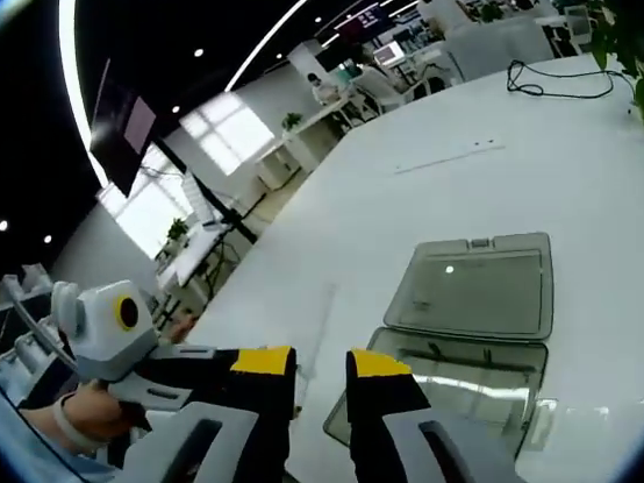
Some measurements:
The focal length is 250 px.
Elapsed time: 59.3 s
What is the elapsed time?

The elapsed time is 59.3 s.

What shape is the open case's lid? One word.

Rectangular

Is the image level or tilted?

The image is tilted, with the room appearing at a slant.

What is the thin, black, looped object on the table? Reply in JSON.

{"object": "cable"}

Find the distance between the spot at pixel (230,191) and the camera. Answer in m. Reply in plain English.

4.597m, roughly.

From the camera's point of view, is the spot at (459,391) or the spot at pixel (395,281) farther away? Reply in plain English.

The spot at pixel (395,281) is further.

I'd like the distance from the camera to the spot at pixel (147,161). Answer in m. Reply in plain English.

About 3.663m.

